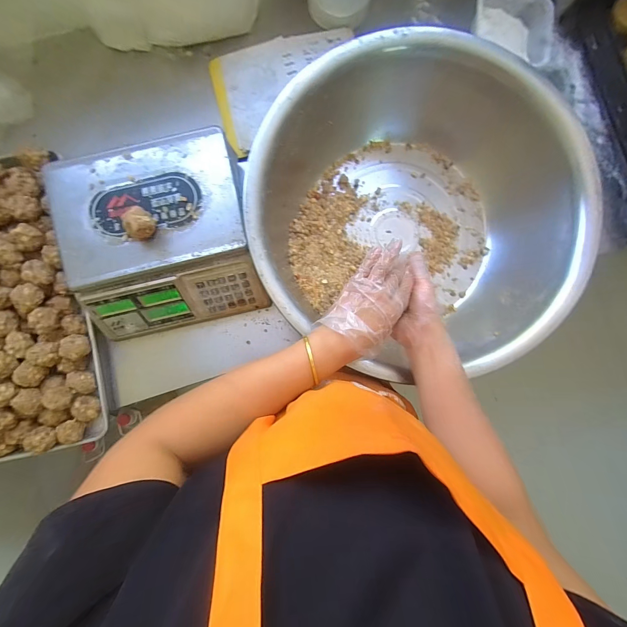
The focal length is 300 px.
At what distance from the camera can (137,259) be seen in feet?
1.71

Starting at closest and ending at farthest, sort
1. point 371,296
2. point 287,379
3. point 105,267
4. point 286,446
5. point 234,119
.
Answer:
1. point 286,446
2. point 287,379
3. point 371,296
4. point 105,267
5. point 234,119

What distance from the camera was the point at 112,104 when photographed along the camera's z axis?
0.66m

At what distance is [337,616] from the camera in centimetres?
15.6

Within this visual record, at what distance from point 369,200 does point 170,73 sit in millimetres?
516

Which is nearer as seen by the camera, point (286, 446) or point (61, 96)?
point (286, 446)

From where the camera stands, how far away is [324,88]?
20.16 inches

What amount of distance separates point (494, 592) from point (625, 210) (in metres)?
0.86

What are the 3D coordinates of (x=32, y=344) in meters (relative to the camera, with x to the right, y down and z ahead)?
(-0.532, 0.058, 0.578)

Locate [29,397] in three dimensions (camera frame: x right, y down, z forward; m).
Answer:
(-0.528, 0.156, 0.567)

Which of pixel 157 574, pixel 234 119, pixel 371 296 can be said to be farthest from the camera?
pixel 234 119

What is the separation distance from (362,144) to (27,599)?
758 mm

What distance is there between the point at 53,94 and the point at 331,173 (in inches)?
23.83

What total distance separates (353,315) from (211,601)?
29.3 centimetres

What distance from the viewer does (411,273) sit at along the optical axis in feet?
1.48

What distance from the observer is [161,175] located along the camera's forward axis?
20.85 inches

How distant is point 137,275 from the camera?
531mm

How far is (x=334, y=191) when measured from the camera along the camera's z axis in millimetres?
653

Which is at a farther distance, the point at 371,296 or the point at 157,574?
the point at 371,296

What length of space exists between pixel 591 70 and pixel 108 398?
1.25m

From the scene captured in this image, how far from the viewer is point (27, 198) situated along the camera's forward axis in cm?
58.4

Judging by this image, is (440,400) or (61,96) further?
(61,96)

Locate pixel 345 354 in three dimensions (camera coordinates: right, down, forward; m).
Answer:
(0.040, 0.051, 0.382)
